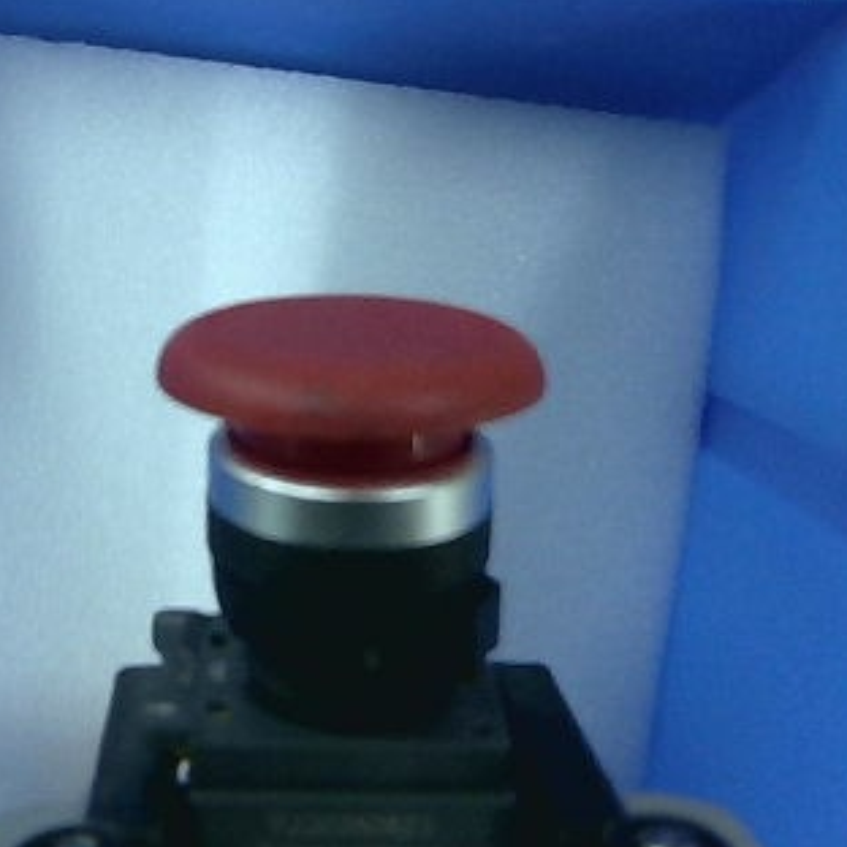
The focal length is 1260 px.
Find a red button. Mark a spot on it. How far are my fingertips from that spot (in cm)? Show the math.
Where the fingertips would meet: at (331, 742), depth ~ 16.0 cm
Red button: at (327, 384), depth ~ 13.4 cm
Ahead = object depth - fingertip depth = 13.4 - 16.0 = -2.6 cm
Right of the fingertips ~ -0.2 cm
Down from the fingertips ~ -4.7 cm
Total distance = sqrt(ahead**2 + right**2 + down**2) = sqrt((-2.6)**2 + (-0.2)**2 + (-4.7)**2) = 5.4 cm
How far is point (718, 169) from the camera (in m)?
0.25
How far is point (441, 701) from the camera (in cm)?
13.8
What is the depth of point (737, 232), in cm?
24.3
